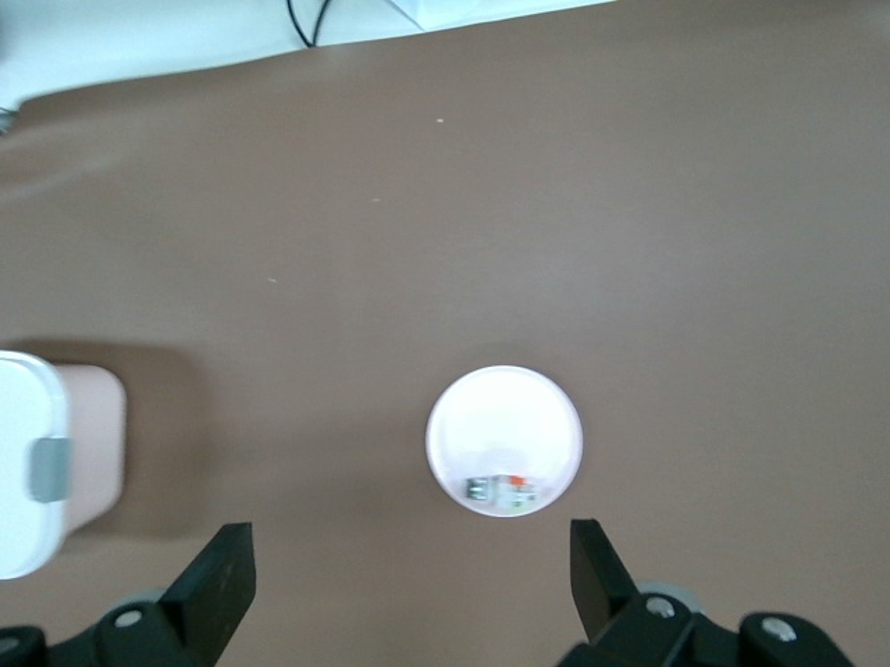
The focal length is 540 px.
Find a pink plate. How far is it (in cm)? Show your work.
Position in the image: (502, 441)
Edge pixels: (426, 441), (583, 441)
Apparent span = 583 - 426 = 157 px
Real span: about 19.1 cm
Distance = focal length * real span / apparent span = 540 * 19.1 / 157 = 65.7 cm
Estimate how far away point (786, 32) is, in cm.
64.3
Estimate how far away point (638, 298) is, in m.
0.66
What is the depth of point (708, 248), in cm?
65.2
